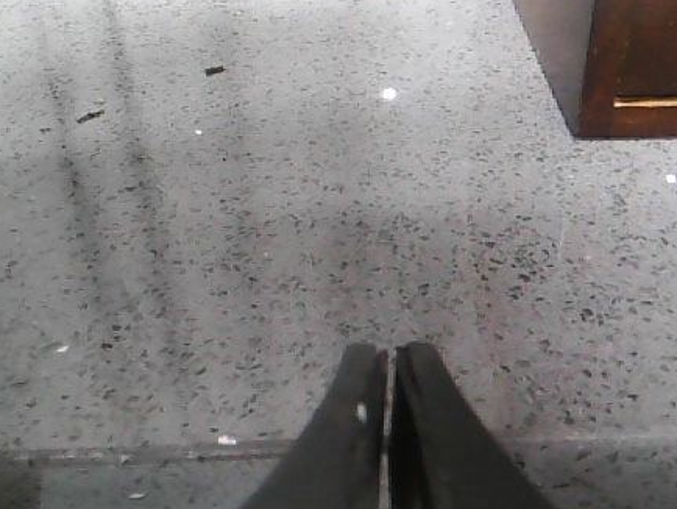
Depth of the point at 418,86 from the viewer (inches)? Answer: ~11.7 in
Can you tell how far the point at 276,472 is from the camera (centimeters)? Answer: ~8.1 cm
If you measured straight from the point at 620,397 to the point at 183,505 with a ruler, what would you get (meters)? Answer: ~0.101 m
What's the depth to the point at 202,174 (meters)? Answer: ~0.257 m
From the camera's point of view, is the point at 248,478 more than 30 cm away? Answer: no
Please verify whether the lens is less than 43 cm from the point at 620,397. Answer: yes
